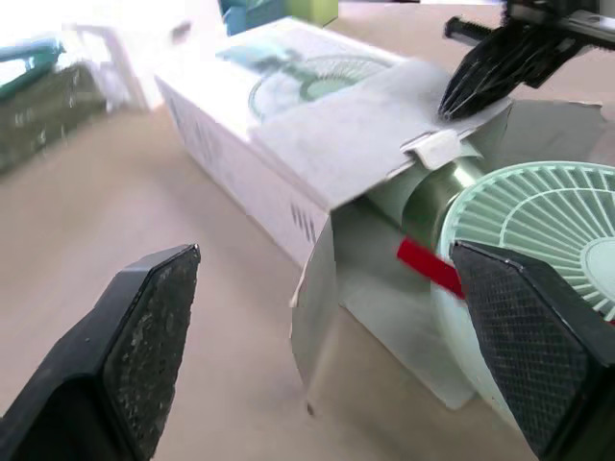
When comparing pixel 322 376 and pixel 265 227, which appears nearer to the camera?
pixel 322 376

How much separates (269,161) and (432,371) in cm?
14.4

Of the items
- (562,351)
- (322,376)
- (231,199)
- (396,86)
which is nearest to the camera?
(562,351)

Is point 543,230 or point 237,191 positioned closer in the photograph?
point 543,230

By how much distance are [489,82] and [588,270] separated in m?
0.127

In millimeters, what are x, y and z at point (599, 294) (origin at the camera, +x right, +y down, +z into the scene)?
(105, 23, 136)

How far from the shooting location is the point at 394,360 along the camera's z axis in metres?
0.207

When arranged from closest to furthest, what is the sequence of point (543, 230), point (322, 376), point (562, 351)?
point (562, 351) < point (543, 230) < point (322, 376)

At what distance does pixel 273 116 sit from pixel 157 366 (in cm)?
19.9

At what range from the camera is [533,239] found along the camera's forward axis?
0.515ft

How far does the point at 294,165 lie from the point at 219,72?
0.162 metres

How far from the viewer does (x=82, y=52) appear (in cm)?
43.6

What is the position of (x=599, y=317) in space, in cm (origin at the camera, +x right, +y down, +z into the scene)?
(4.7, 1.4, 6.1)

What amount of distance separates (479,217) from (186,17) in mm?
427

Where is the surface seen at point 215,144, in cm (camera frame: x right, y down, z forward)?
(-7.1, -6.5, 28.8)

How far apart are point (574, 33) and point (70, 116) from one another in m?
0.450

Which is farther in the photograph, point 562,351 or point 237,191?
point 237,191

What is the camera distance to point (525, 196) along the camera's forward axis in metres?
0.171

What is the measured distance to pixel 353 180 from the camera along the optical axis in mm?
189

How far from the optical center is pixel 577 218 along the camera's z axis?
0.522 feet

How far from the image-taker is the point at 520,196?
17.2 cm

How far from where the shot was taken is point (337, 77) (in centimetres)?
27.5

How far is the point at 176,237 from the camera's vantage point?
305 mm
